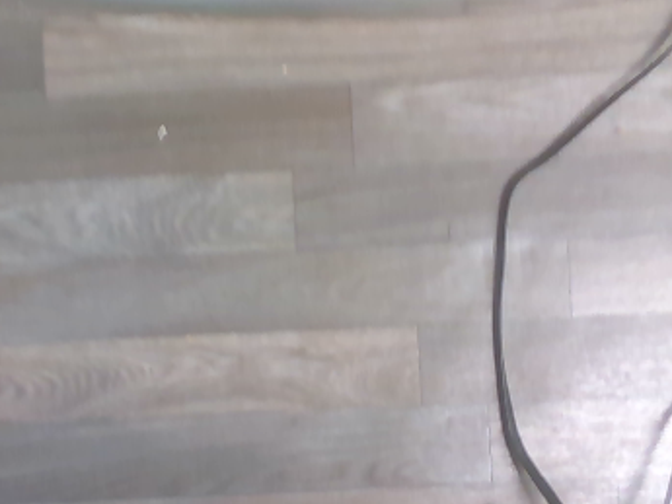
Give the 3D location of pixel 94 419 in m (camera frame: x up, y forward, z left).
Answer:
(-0.138, 0.955, 0.198)

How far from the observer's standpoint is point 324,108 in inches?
37.78

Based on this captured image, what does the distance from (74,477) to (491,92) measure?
1.517ft

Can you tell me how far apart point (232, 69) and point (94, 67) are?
0.113 m

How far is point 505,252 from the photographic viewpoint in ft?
3.181

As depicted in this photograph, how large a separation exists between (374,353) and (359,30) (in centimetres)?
26.3

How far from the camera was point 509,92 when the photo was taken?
968 millimetres

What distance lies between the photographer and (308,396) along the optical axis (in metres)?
0.964

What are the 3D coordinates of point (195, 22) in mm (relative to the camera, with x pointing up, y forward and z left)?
(187, 951, 113)

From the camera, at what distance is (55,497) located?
0.955 m

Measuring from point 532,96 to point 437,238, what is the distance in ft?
0.449

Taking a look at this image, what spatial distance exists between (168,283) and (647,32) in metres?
0.433

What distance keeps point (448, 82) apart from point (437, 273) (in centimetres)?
15.4

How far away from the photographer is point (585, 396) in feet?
3.205

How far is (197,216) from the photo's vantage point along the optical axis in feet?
3.134

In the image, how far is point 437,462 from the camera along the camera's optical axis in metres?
0.972

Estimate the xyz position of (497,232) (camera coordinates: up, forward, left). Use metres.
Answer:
(0.016, 0.968, -0.130)

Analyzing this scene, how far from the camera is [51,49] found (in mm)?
947
